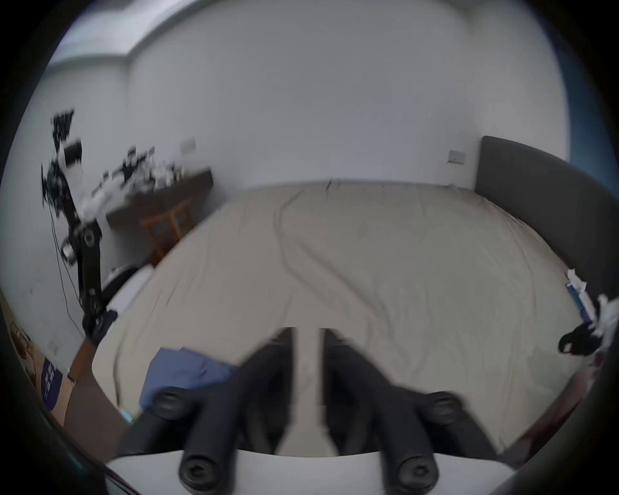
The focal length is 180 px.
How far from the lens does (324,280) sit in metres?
0.48

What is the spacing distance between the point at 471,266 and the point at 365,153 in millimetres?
1023

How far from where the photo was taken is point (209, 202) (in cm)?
146.9

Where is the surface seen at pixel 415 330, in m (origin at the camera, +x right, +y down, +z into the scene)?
(0.223, 0.173, 0.323)

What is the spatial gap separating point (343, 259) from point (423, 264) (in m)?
0.25

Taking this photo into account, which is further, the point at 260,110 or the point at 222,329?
the point at 260,110

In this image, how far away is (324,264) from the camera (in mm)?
536

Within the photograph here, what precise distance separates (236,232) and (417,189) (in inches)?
44.81

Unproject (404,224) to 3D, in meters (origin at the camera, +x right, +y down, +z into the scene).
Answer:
(0.388, -0.097, 0.691)

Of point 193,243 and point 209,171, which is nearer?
point 193,243

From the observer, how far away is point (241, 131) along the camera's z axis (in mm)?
1114

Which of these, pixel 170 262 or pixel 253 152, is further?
pixel 253 152

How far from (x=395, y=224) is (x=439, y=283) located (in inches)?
13.51

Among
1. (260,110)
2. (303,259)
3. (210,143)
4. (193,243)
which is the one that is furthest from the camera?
(210,143)

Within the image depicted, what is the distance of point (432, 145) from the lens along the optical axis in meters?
1.03

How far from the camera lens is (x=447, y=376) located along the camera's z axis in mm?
221

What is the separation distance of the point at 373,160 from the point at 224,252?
114.0 cm

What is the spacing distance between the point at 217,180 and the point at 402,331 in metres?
1.59

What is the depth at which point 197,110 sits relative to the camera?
0.99 meters

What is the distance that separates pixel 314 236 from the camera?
670mm

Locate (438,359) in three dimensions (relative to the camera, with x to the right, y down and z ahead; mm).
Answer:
(250, 216, 256)

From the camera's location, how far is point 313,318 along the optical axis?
0.39 m

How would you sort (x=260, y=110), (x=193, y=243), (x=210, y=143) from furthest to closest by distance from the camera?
1. (x=210, y=143)
2. (x=260, y=110)
3. (x=193, y=243)
